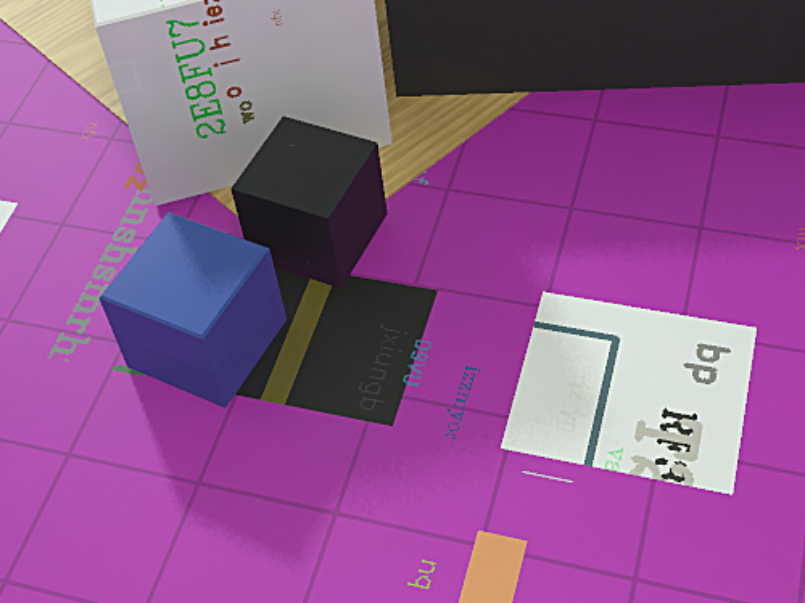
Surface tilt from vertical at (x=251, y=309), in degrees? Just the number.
0
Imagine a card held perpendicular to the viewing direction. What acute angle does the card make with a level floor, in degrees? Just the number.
38
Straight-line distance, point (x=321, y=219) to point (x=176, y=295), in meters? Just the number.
0.050
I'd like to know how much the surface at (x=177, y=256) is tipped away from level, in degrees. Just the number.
0
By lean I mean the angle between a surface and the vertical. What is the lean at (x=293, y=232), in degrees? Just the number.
0
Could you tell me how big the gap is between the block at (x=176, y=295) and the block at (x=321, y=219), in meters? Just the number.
0.016
